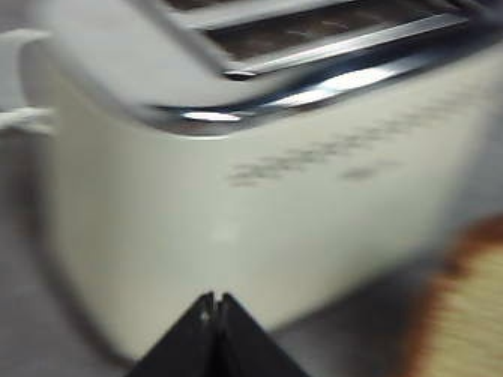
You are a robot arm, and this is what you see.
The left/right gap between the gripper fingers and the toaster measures 1.9cm to the right.
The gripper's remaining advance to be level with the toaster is 15.1cm.
